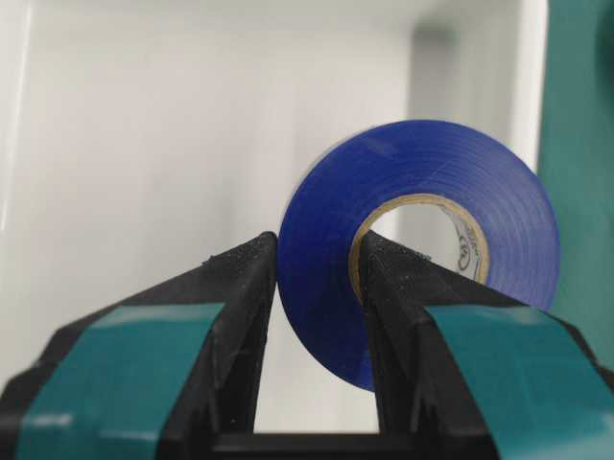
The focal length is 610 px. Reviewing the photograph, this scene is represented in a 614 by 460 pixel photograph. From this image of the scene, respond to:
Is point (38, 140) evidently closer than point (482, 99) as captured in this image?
No

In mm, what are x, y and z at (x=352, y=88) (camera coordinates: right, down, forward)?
(22, -54, 238)

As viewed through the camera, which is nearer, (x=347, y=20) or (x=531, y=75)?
(x=531, y=75)

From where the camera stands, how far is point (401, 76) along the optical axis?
237 millimetres

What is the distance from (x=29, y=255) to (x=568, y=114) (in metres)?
0.218

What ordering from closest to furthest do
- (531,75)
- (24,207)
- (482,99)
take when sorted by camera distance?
(531,75) < (482,99) < (24,207)

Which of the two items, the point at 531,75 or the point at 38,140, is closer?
the point at 531,75

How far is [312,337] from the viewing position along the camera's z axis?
14.3cm

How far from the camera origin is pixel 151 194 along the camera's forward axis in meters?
0.241

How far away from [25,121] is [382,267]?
193mm

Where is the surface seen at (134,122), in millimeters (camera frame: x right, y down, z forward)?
(-65, -42, 244)

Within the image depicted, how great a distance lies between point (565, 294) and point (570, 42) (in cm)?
9.6

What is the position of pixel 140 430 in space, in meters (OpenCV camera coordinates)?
(-0.017, 0.022, 0.065)

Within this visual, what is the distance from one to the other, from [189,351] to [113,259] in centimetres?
17.4

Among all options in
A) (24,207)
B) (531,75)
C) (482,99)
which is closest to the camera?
(531,75)

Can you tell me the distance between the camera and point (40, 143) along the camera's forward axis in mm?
247

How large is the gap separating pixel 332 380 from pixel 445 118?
109 mm

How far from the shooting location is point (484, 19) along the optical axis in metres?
0.215

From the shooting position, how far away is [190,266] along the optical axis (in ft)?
0.784

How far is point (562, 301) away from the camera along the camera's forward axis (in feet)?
0.745

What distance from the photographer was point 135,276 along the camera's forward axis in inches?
9.48

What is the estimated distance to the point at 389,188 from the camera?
0.456 feet

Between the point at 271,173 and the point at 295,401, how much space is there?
88 millimetres
